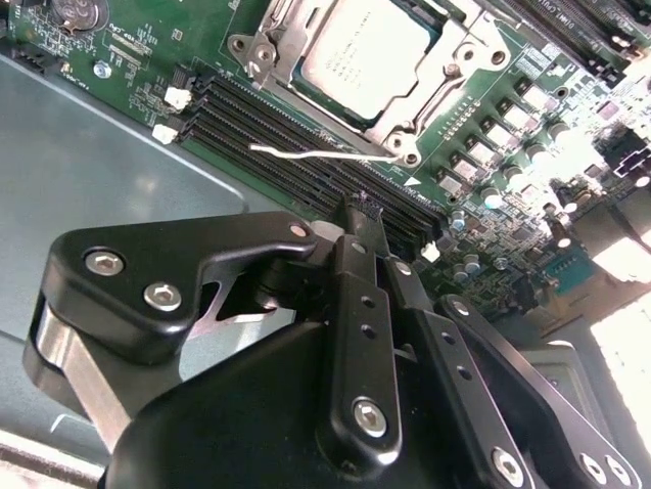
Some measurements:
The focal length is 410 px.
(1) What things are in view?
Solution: A black robotic gripper, a green circuit board, a processor in a metal socket frame, black memory slots, a thin metal lever and a grey metal surface.
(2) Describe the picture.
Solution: A black multi-fingered robotic gripper reaches over a green computer motherboard with a processor socket and black memory slots, mounted on a grey metal surface.
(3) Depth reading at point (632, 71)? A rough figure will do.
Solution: 15 cm or so.
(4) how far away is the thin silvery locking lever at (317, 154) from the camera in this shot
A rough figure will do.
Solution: The depth is 20 cm.
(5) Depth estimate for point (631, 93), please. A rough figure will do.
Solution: I'd say 17 cm.
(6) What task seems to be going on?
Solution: Working on a computer motherboard, apparently around the processor socket.
